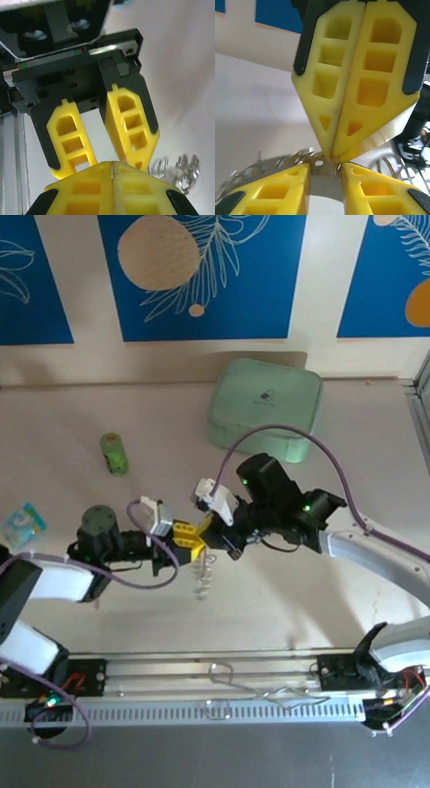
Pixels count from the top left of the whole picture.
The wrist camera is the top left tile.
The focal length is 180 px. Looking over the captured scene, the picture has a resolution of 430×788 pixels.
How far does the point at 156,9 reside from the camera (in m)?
0.377

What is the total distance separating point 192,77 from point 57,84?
256 millimetres

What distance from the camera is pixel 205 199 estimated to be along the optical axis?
223 millimetres

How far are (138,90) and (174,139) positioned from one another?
17.8cm

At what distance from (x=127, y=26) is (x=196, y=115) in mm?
235

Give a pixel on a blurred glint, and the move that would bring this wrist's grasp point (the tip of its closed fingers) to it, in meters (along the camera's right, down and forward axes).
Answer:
[177, 168], offset (0.096, 0.051, 0.150)

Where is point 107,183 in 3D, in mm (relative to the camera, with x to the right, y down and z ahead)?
(0, 29, 68)

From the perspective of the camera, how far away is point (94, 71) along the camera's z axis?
0.394 ft

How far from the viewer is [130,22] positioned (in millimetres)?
378

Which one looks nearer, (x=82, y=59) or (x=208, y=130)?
(x=82, y=59)

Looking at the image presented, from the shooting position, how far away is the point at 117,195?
0.198 ft

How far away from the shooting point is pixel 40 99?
4.17 inches

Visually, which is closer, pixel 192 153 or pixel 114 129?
pixel 114 129

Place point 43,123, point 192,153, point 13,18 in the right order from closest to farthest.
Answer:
point 13,18, point 43,123, point 192,153

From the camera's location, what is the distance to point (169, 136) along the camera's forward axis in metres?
0.265

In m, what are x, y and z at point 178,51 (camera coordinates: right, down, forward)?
(0.131, -0.103, 0.321)

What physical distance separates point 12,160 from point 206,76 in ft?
1.190

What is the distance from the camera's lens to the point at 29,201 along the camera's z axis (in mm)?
272
